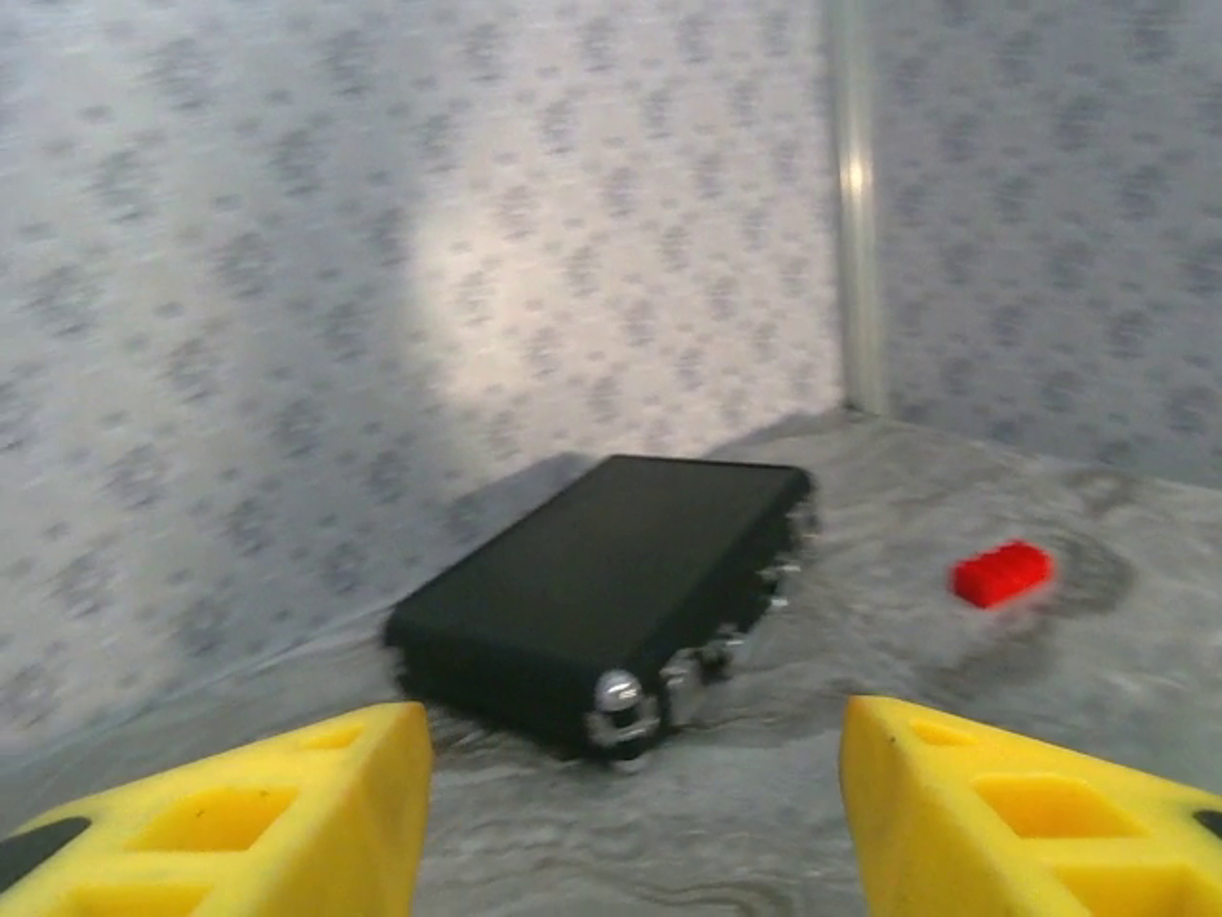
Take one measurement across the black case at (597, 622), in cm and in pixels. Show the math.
Real size ≈ 31.0 cm
Edge pixels: (465, 714), (810, 477)
Size in pixels = √((810 − 465)² + (714 − 477)²) = 419 px
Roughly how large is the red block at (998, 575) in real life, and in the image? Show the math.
Real size ≈ 7.1 cm
Edge pixels: (955, 595), (1047, 554)
Size in pixels = √((1047 − 955)² + (595 − 554)²) = 101 px
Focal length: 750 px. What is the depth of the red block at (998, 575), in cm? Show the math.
Distance from the camera = focal length × real size ÷ size in pixels = 750 × 7.1 ÷ 101 = 52.7 cm
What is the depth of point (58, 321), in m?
0.502
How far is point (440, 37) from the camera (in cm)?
60.5
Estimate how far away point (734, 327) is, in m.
0.851
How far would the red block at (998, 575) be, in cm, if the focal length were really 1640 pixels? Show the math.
Distance from the camera = focal length × real size ÷ size in pixels = 1640 × 7.1 ÷ 101 = 115.3 cm
